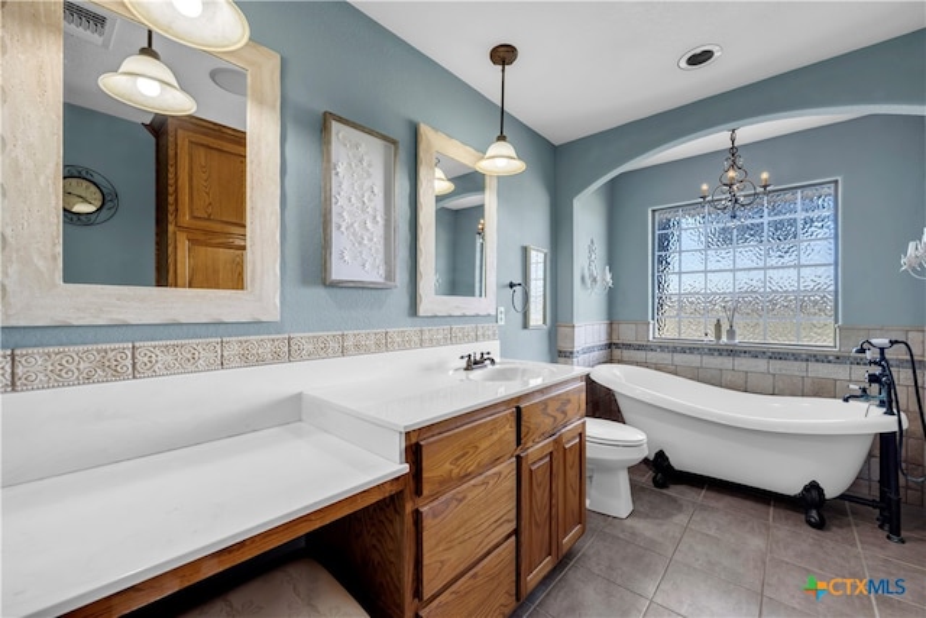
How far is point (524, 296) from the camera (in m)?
2.597
